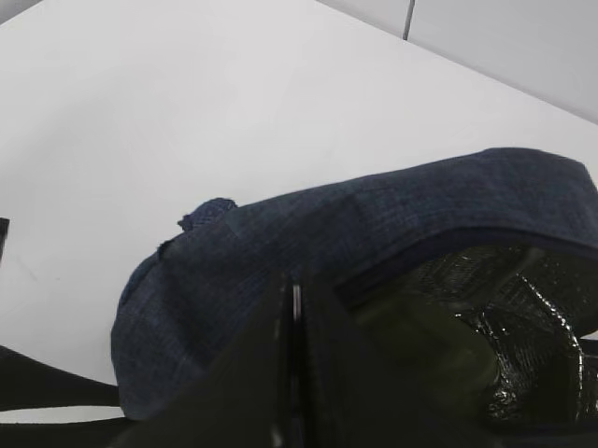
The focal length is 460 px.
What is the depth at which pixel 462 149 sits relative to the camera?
42.6 centimetres

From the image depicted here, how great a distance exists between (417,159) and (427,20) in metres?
0.162

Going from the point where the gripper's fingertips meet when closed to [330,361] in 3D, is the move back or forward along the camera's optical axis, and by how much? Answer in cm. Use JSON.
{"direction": "back", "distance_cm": 4.4}

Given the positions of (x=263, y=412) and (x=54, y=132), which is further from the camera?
(x=54, y=132)

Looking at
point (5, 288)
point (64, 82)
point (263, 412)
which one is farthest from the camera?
point (64, 82)

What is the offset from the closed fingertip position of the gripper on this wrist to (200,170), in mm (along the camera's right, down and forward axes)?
(-92, -59, 304)

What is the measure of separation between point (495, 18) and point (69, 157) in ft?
1.382

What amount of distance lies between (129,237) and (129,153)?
0.094 m

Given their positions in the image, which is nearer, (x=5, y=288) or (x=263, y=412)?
(x=263, y=412)

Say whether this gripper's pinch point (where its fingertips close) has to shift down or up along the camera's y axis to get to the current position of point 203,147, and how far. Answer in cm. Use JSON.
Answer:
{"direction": "up", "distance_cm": 8.3}

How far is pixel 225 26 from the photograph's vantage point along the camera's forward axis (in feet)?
1.769

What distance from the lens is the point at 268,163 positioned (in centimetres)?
42.6

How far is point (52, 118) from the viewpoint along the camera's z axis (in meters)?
0.467

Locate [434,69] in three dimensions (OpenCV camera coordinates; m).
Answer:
(0.141, -0.145, 0.486)

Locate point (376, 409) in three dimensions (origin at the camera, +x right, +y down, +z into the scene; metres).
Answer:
(0.010, 0.028, 0.063)

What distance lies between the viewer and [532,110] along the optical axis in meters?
0.449

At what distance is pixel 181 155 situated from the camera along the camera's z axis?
435 millimetres

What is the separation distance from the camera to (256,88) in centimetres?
48.1

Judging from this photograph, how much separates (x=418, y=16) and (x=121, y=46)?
331 mm

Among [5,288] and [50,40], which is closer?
[5,288]

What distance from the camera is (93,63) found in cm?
51.2

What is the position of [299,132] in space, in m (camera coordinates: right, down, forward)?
(-0.002, -0.073, 0.446)

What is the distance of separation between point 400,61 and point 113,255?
13.67 inches

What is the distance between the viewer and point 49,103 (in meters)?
0.479

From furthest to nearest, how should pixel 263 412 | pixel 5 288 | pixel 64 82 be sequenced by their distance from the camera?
pixel 64 82 > pixel 5 288 > pixel 263 412

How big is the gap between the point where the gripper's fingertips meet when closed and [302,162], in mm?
311

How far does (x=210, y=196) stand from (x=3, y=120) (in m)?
0.241
